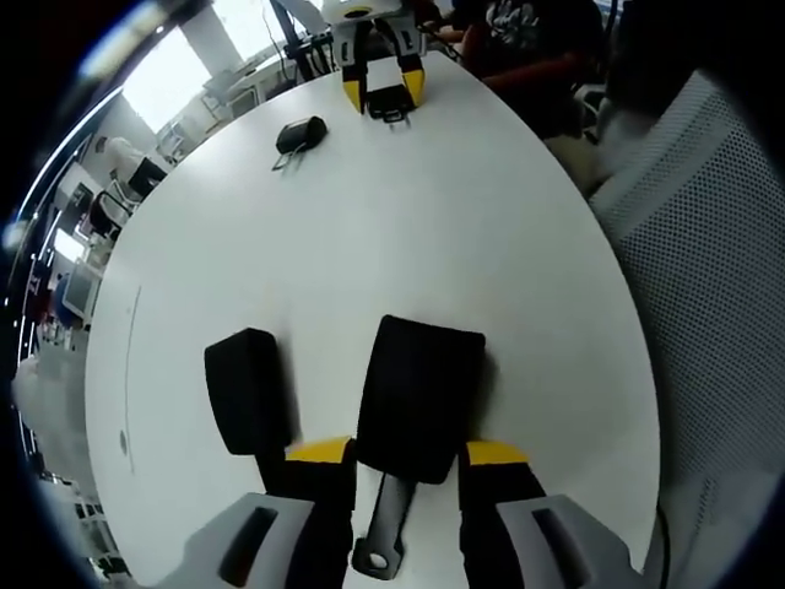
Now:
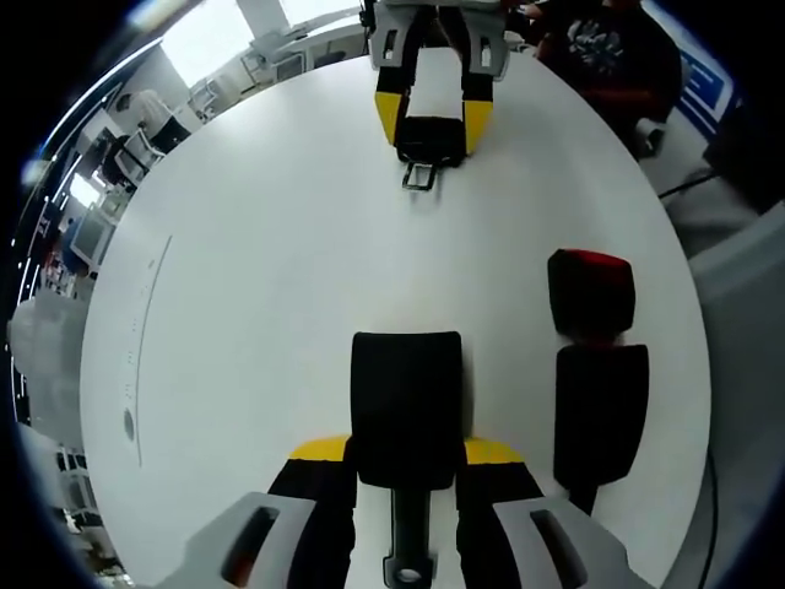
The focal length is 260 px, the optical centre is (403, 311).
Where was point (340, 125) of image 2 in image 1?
[245, 169]
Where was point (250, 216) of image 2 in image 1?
[185, 259]
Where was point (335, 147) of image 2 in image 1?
[238, 191]
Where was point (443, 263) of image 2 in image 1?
[288, 269]
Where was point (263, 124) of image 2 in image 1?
[199, 176]
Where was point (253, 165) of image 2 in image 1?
[189, 215]
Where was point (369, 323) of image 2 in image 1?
[242, 325]
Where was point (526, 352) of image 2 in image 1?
[348, 332]
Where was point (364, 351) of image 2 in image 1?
moved
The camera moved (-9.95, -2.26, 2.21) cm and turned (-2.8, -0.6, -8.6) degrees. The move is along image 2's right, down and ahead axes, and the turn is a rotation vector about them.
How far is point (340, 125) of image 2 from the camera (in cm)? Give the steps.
In image 1: (245, 169)
Lens distortion: too large to triangulate
Estimated depth: about 21.4 cm
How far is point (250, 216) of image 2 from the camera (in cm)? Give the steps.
In image 1: (185, 259)
Lens distortion: too large to triangulate
Estimated depth: about 19.1 cm
